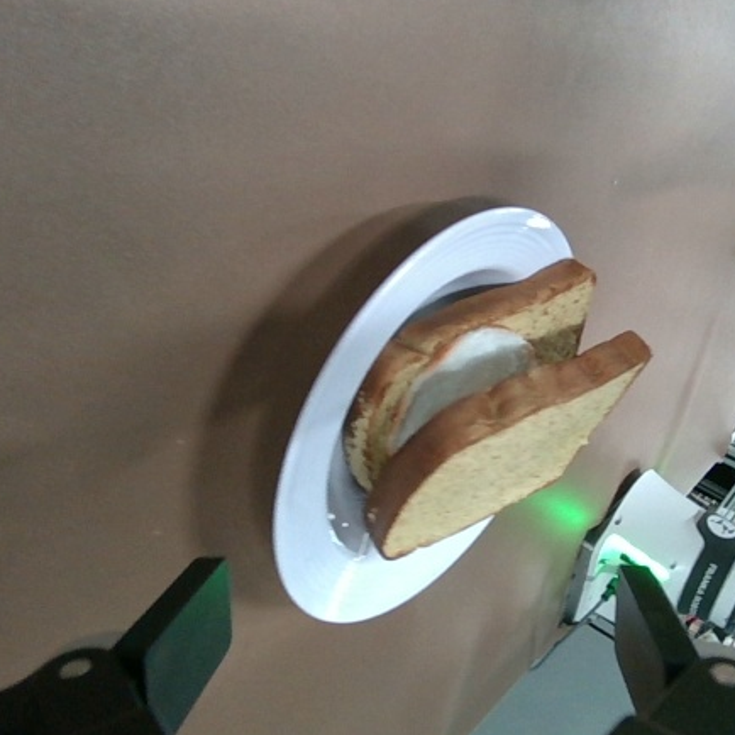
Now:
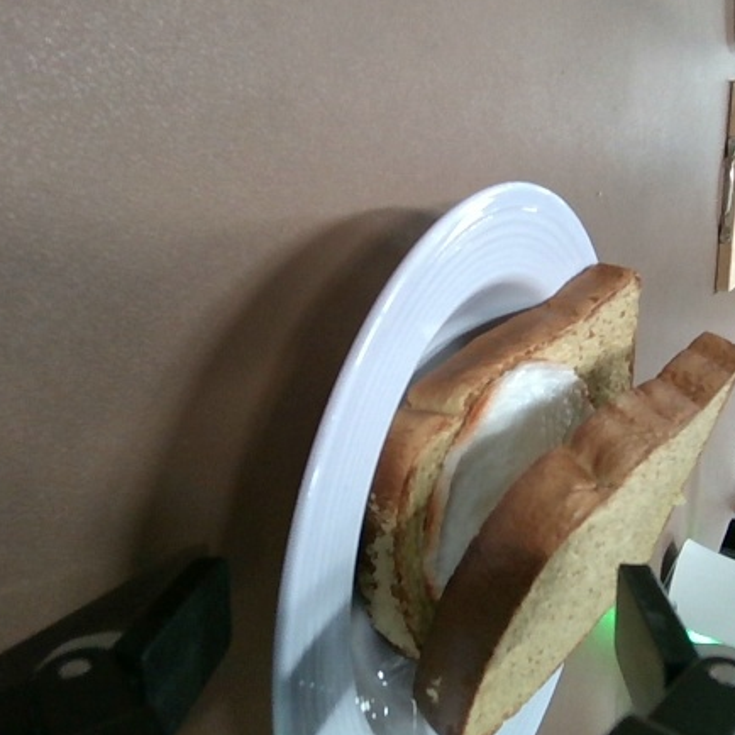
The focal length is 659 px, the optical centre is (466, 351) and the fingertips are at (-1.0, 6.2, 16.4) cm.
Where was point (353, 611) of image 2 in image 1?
[335, 459]
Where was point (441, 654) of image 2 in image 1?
[379, 495]
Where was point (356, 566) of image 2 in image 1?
[341, 433]
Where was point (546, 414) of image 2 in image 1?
[493, 363]
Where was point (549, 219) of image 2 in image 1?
[530, 230]
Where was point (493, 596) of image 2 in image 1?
[413, 471]
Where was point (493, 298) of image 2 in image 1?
[479, 276]
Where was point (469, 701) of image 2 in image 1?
[389, 526]
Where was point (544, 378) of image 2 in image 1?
[497, 339]
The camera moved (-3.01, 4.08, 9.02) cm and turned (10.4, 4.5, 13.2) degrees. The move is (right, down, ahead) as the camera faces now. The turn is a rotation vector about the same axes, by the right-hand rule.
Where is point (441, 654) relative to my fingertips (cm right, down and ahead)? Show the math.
Same point in image 1: (379, 495)
Lens distortion: small
With the camera's turn undone = (379, 495) rotated by (-10.4, -4.5, -13.2) degrees = (371, 653)
Parallax in x = 371 - 441 = -70 px
Pixels from centre = 371 - 466 = -95 px
Depth = (focal length * move right - pixels from centre * move ahead) / parallax = (659 * (-3.01) - (-95) * 9.02) / (-70) = (-1983.59 - (-856.9)) / (-70) = -1126.69 / (-70) = 16.1 cm
Right of the camera = (x - centre x) * depth / focal length = (441 - 466) * 16.1 / 659 = -0.6 cm
Down from the camera = (y - centre y) * depth / focal length = (654 - 351) * 16.1 / 659 = 7.4 cm
Offset = (right, down, depth) - fingertips = (-0.6, 7.4, 16.1) - (-1.0, 6.2, 16.4) = (0.4, 1.2, -0.3) cm
Between the fingers? maybe
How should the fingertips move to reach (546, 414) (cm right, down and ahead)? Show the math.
Same point in image 1: (493, 363)
Lens distortion: small
With the camera's turn undone = (493, 363) rotated by (-10.4, -4.5, -13.2) degrees = (458, 483)
Parallax in x = 458 - 546 = -88 px
Pixels from centre = 458 - 466 = -8 px
Depth = (focal length * move right - pixels from centre * move ahead) / parallax = (659 * (-3.01) - (-8) * 9.02) / (-88) = (-1983.59 - (-72.16)) / (-88) = -1911.43 / (-88) = 21.7 cm
Right of the camera = (x - centre x) * depth / focal length = (546 - 466) * 21.7 / 659 = 2.6 cm
Down from the camera = (y - centre y) * depth / focal length = (414 - 351) * 21.7 / 659 = 2.1 cm
Offset = (right, down, depth) - fingertips = (2.6, 2.1, 21.7) - (-1.0, 6.2, 16.4) = (3.6, -4.1, 5.3) cm
Between the fingers? no
